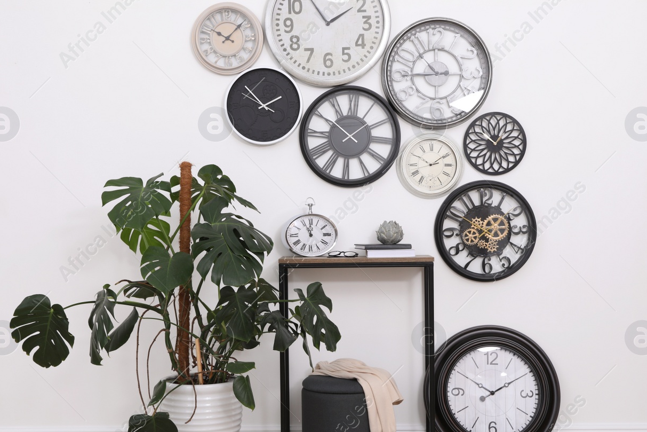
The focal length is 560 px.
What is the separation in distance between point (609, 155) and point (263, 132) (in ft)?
5.83

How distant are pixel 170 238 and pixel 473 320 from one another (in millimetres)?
1554

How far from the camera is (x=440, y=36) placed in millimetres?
2887

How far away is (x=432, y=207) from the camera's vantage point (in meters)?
2.86

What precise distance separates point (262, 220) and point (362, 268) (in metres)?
0.57

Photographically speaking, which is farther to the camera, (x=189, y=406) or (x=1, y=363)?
(x=1, y=363)

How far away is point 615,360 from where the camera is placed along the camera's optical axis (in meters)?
2.81

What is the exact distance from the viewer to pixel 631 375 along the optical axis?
2.80m

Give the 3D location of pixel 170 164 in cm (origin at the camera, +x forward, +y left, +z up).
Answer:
(285, 78, 26)

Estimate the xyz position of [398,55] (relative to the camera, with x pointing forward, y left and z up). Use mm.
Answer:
(2878, -382, 820)

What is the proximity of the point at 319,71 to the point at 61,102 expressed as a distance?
1332mm

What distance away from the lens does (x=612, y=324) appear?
2824 mm

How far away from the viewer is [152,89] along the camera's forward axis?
288 centimetres

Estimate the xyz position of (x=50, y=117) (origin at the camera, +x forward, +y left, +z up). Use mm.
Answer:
(2869, 1395, 504)

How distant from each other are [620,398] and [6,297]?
10.3ft

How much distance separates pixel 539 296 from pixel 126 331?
1996 mm

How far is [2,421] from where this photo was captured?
2773 mm

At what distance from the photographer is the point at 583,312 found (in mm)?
2829

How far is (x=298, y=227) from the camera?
9.02 ft

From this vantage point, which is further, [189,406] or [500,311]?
[500,311]

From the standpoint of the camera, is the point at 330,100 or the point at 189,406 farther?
the point at 330,100
